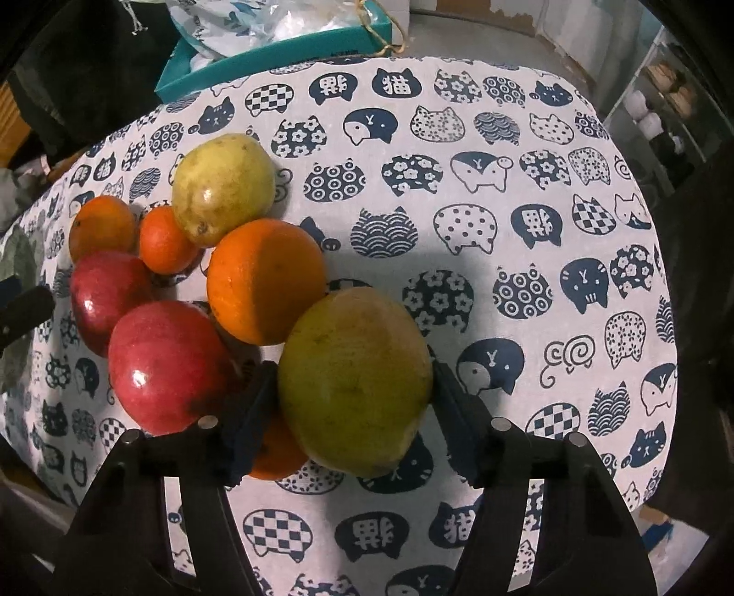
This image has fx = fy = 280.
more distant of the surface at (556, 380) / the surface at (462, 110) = surface at (462, 110)
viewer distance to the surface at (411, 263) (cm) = 16.2
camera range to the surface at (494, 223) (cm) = 16.0
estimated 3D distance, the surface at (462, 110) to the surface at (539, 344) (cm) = 17.9
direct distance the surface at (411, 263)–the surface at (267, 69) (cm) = 34.7
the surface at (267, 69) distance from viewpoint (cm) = 28.0
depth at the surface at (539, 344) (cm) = 13.7
